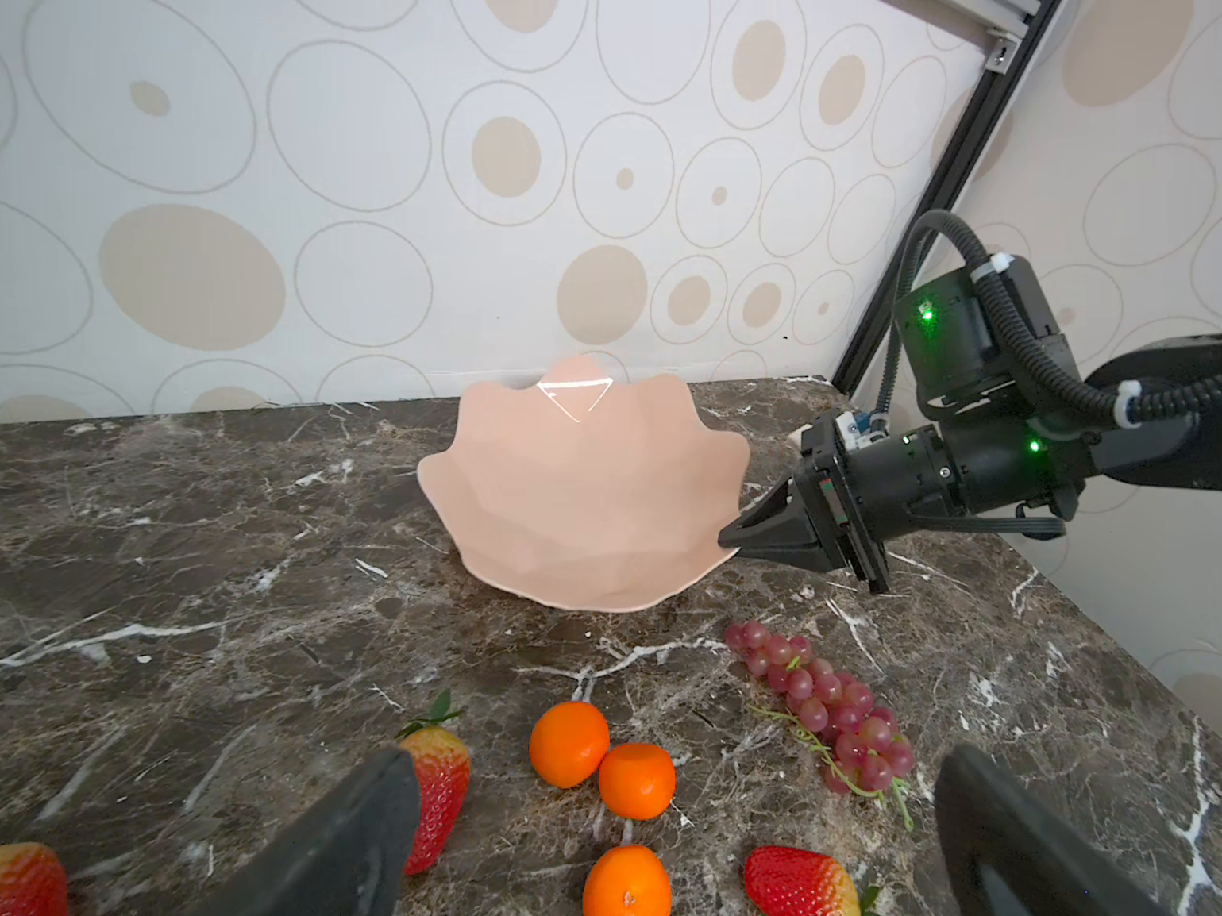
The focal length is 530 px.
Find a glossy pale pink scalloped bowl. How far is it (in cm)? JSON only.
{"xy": [581, 487], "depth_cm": 44.2}
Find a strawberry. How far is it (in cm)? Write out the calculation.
Location: (438, 756)
Edge pixels: (430, 705), (439, 855)
Span in pixels = √((439 - 430)² + (855 - 705)²) = 150 px
Actual span ≈ 7.8 cm
Depth = focal length × actual span / span in pixels = 530 × 7.8 / 150 = 27.6 cm
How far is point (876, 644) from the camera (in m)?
0.453
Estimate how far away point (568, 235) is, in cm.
52.0
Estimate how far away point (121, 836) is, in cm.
24.4
